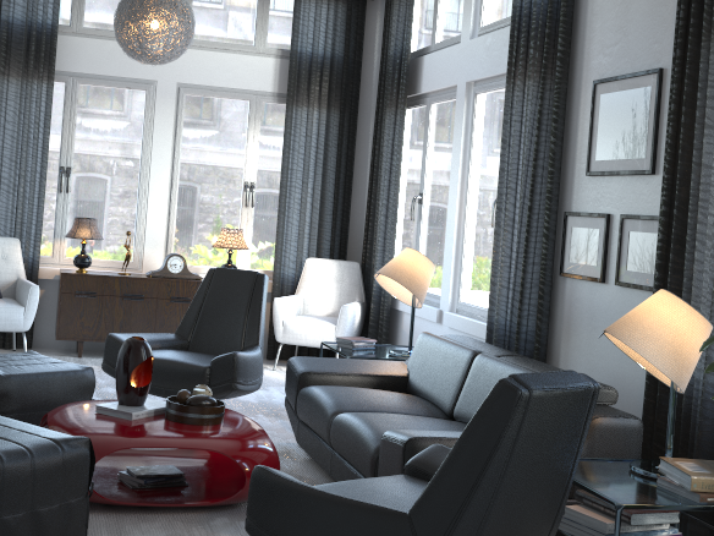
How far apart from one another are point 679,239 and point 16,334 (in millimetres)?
5180

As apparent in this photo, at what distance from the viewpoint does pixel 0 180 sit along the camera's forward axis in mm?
7759

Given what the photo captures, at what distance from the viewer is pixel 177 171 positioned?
825 centimetres

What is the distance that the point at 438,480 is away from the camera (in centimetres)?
285

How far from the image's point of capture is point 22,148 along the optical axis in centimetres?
776

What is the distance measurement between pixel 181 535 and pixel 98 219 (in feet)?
15.3

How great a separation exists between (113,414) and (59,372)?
2.43 ft

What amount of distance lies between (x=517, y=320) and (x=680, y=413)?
4.71 ft

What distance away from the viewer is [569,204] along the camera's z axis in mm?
5557

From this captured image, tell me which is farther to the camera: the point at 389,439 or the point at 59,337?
the point at 59,337

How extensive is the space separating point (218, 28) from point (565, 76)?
3576 mm

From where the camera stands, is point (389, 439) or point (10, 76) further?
point (10, 76)

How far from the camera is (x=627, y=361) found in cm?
496

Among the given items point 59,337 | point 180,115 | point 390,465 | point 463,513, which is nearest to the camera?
point 463,513

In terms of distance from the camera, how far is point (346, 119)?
28.0 feet

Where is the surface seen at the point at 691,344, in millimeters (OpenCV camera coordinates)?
(1076, 244, 3603)

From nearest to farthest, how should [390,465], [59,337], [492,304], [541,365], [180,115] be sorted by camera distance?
1. [390,465]
2. [541,365]
3. [492,304]
4. [59,337]
5. [180,115]

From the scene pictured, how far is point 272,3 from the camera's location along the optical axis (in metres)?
8.39

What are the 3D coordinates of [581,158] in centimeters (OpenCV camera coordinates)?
(111, -55, 546)

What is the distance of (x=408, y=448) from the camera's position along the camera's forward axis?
383cm

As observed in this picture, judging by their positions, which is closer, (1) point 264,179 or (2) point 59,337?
(2) point 59,337

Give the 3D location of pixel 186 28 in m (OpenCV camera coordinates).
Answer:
(-1.05, -1.48, 6.57)

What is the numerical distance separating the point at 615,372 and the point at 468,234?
2056mm
